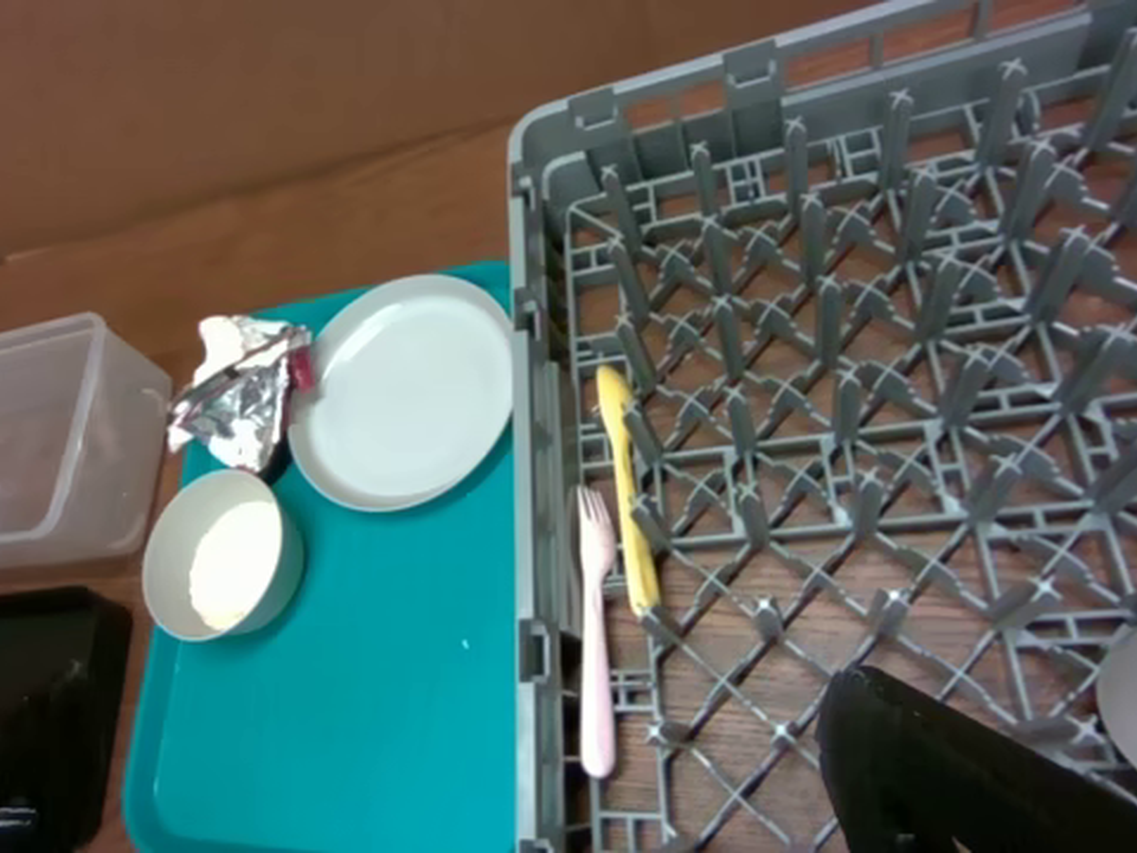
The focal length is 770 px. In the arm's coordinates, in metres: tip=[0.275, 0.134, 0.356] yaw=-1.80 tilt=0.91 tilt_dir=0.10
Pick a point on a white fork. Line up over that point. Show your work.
White fork: at (595, 529)
Going straight down, the gripper lands at: (724, 747)
Offset right in the image ≈ -0.055 m
Offset up in the image ≈ 0.116 m
Image right, in the arm's axes = (cos(yaw), sin(yaw)) = (cos(-1.80), sin(-1.80)) = (-0.227, -0.974)
Image up, in the arm's axes = (-sin(yaw), cos(yaw)) = (0.974, -0.227)
Move = offset right × image right + offset up × image up = -0.055 × (-0.227, -0.974) + 0.116 × (0.974, -0.227) = (0.125, 0.027) m
New position = tip + move = (0.275, 0.134) + (0.125, 0.027) = (0.400, 0.161) m
Distance to move = √(0.125² + 0.027²) = 0.128 m
Lined up to begin with (within 0.02 m)? 0.128 ≥ 0.02, so no
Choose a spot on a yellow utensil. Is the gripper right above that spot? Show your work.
Yellow utensil: at (617, 394)
Going straight down, the gripper lands at: (724, 747)
Offset right in the image ≈ -0.035 m
Offset up in the image ≈ 0.197 m
Image right, in the arm's axes = (cos(yaw), sin(yaw)) = (cos(-1.80), sin(-1.80)) = (-0.227, -0.974)
Image up, in the arm's axes = (-sin(yaw), cos(yaw)) = (0.974, -0.227)
Move = offset right × image right + offset up × image up = -0.035 × (-0.227, -0.974) + 0.197 × (0.974, -0.227) = (0.200, -0.011) m
New position = tip + move = (0.275, 0.134) + (0.200, -0.011) = (0.475, 0.123) m
Distance to move = √(0.200² + (-0.011)²) = 0.200 m
Lined up (within 0.02 m)? 0.200 ≥ 0.02, so no
